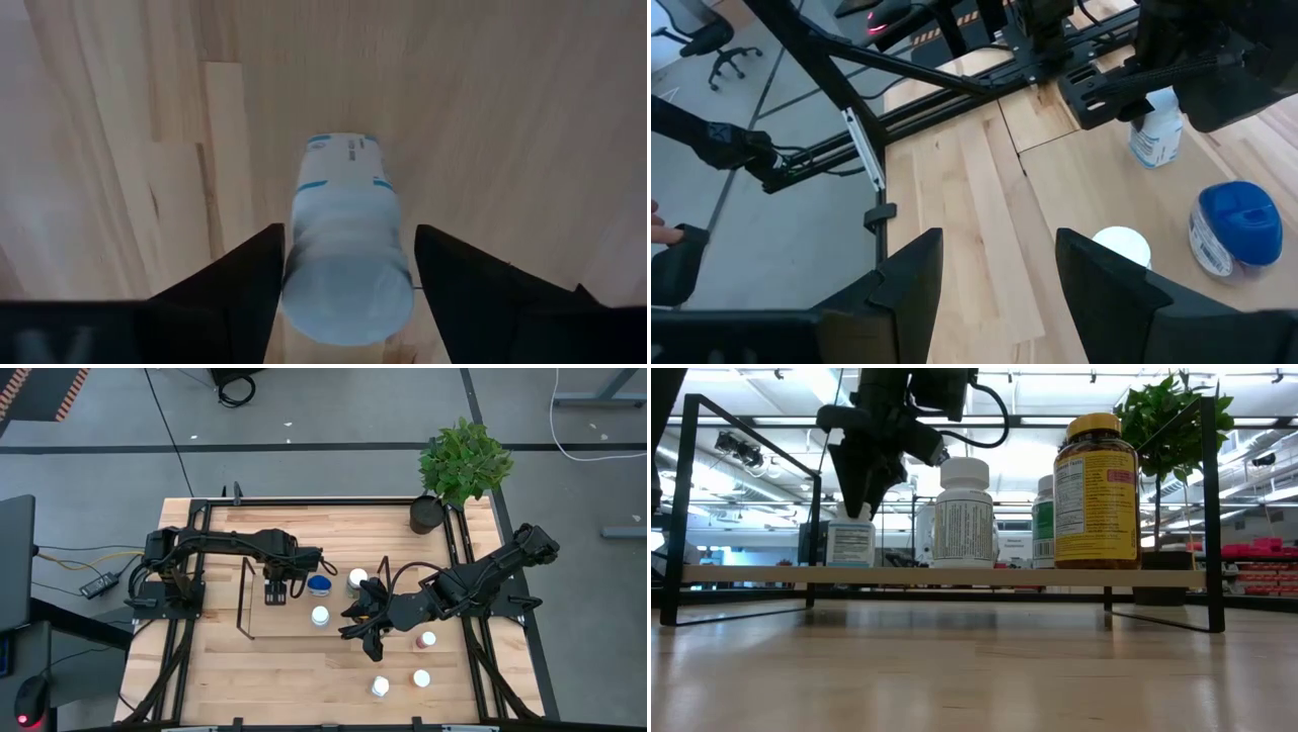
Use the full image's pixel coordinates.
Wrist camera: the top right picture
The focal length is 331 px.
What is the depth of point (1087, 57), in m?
0.564
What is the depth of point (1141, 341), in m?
0.063
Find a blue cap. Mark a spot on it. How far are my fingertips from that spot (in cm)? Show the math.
Where the fingertips would meet: pixel (1004, 241), depth ~ 10.9 cm
Blue cap: pixel (1236, 217), depth ~ 23.7 cm
Forward = object depth - fingertip depth = 23.7 - 10.9 = 12.8 cm
Right of the fingertips ~ 18.2 cm
Down from the fingertips ~ 0.5 cm
Straight-line distance = sqrt(forward**2 + right**2 + down**2) = sqrt(12.8**2 + 18.2**2 + 0.5**2) = 22.3 cm
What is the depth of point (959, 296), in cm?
42.2
